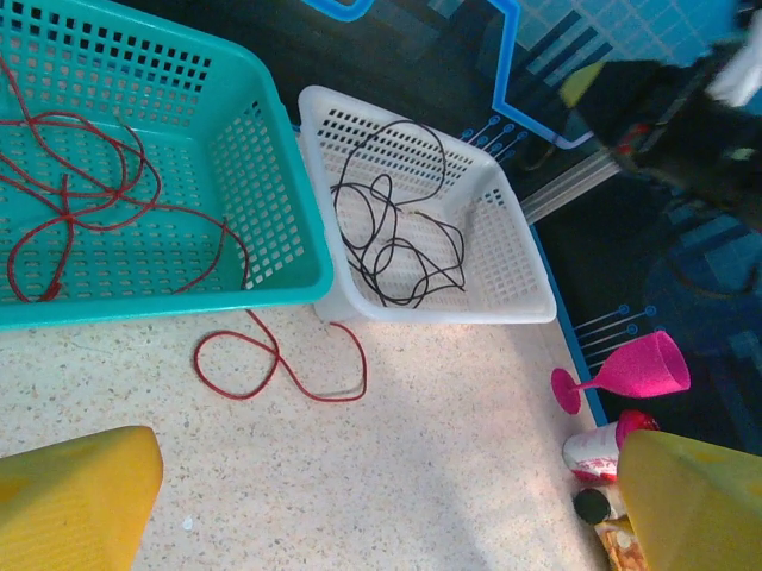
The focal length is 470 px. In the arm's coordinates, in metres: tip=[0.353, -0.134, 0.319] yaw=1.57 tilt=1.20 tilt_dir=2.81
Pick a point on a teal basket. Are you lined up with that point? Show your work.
Teal basket: pixel (199, 100)
Going straight down, the gripper lands at: (80, 551)
Error right in the image ≈ -0.036 m (measured parallel to the ground, though from here the point appears right of the landing spot)
Error up in the image ≈ 0.373 m
Image right, in the arm's axes = (cos(yaw), sin(yaw)) = (cos(1.57), sin(1.57)) = (0.001, 1.000)
Image up, in the arm's axes = (-sin(yaw), cos(yaw)) = (-1.000, 0.001)
Move = error right · image right + error up · image up = -0.036 · (0.001, 1.000) + 0.373 · (-1.000, 0.001) = (-0.373, -0.036) m
Target = tip + move = (0.353, -0.134) + (-0.373, -0.036) = (-0.020, -0.170) m
Distance to move = √((-0.373)² + (-0.036)²) = 0.375 m
Lined up (within 0.02 m)? 0.375 ≥ 0.02, so no
